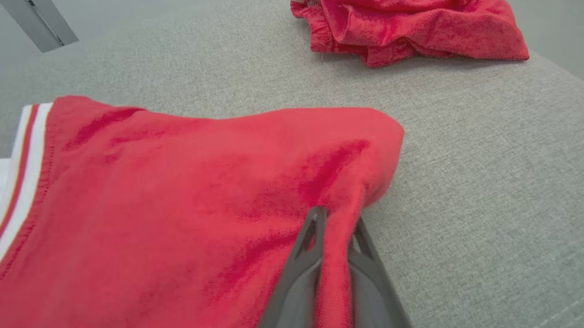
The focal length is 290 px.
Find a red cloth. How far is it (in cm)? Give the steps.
Location: (387, 20)
Endpoints: (309, 23), (515, 23)
Size in pixels = 515 - 309 = 206 px
True size ≈ 14.5 cm
Distance from the camera = focal length · true size / size in pixels = 290 · 14.5 / 206 = 20.4 cm
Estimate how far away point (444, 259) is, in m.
0.126
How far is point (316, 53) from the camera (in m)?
0.243
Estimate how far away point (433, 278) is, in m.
0.122
